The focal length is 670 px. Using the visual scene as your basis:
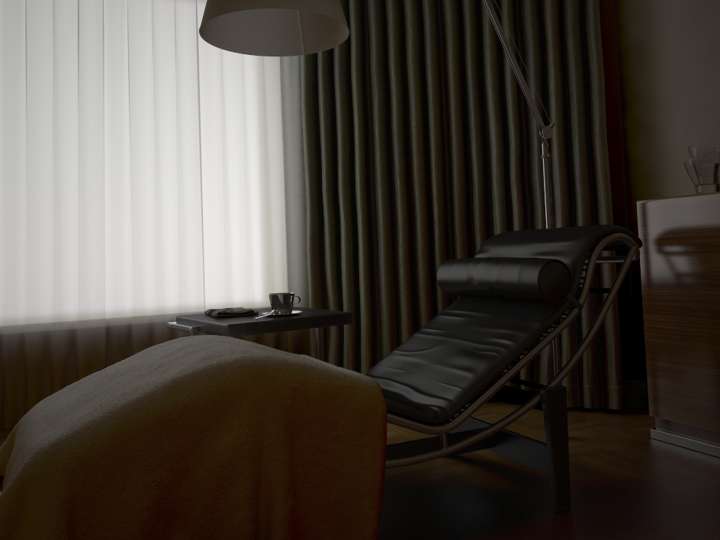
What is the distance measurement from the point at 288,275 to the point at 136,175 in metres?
0.90

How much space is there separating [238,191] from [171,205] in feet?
1.11

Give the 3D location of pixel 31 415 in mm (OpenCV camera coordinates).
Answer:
(-837, 368, 1770)

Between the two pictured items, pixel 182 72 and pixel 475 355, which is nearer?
pixel 475 355

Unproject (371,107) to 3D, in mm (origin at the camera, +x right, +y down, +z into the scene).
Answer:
(56, -831, 3385)

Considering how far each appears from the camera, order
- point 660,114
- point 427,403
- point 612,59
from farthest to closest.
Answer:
point 612,59
point 660,114
point 427,403

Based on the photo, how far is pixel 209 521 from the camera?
4.92 ft

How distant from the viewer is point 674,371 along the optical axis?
245 cm

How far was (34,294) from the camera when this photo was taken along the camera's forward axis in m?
3.02

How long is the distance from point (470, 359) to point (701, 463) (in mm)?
945

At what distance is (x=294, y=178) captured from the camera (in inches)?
139

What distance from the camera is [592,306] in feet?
9.77

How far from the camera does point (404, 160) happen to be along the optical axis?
10.8ft

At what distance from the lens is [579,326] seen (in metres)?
3.06

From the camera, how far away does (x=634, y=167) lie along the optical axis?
309 cm

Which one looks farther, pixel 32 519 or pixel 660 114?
pixel 660 114

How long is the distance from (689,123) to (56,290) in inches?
112

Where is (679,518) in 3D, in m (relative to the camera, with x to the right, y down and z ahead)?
(0.85, 0.66, 1.85)

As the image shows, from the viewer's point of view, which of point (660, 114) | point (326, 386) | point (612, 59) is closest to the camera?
point (326, 386)

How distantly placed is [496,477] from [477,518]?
13.6 inches

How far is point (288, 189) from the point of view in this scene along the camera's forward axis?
3504 mm

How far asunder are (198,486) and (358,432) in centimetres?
38

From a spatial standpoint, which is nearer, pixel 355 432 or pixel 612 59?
pixel 355 432
